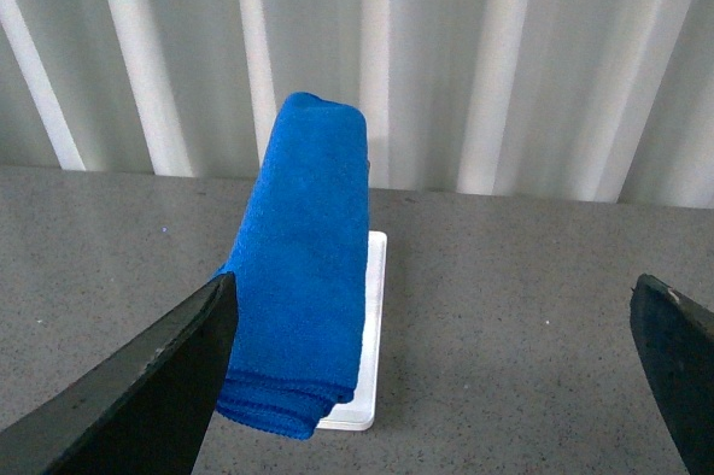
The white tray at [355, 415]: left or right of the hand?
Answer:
left
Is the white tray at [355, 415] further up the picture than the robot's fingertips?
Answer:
no
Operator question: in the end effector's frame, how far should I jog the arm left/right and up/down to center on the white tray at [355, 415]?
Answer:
left: 1.3 in and down: 10.7 in
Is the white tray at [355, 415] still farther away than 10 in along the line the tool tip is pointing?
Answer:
no
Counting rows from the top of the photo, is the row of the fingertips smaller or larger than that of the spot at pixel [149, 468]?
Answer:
smaller
